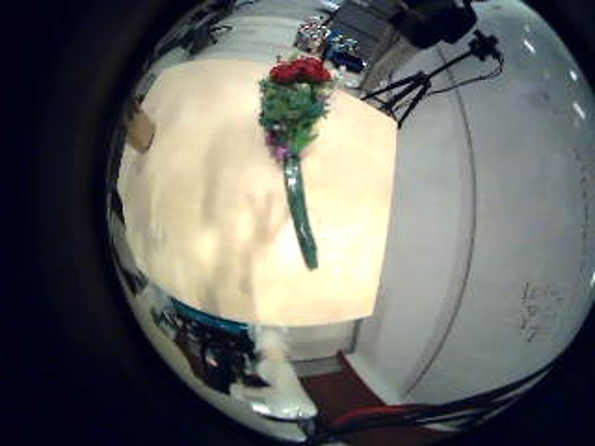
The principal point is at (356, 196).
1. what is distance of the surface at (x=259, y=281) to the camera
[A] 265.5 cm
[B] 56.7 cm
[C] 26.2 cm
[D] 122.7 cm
[C]
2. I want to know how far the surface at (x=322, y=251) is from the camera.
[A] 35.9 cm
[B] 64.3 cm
[A]
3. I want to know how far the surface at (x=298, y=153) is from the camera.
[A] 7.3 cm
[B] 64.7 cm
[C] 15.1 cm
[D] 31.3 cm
[D]
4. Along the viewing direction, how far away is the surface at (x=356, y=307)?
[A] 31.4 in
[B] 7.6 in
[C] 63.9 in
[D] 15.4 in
[D]
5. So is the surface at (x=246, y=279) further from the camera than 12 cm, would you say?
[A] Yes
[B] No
[A]
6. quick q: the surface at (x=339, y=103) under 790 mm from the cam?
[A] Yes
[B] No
[A]
